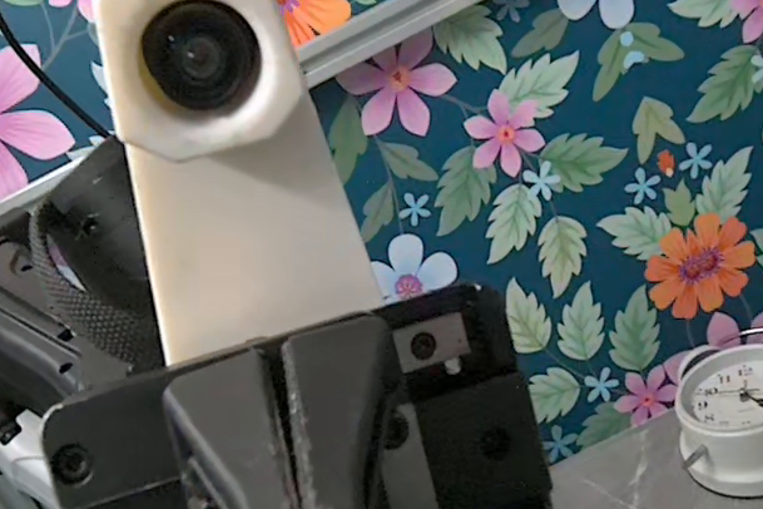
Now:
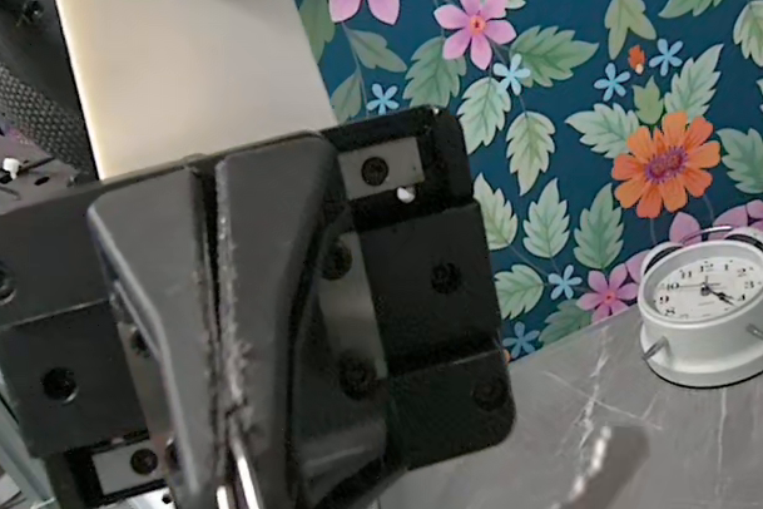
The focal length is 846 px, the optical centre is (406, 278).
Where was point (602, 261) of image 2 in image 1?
[638, 363]
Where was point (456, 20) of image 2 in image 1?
[486, 130]
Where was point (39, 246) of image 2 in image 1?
moved
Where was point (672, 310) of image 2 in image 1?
[711, 416]
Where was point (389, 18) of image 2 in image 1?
[419, 130]
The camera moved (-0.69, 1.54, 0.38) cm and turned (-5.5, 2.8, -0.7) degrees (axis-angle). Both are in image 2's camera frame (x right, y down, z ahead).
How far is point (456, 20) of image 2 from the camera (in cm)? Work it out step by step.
Same point in image 1: (486, 130)
Lens distortion: small, but non-square pixels can throw off triangulation
Depth by eye ≈ 71.1 cm
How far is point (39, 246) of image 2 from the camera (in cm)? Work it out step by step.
Same point in image 1: it moved, so can't triangulate
Depth by eye ≈ 16.1 cm
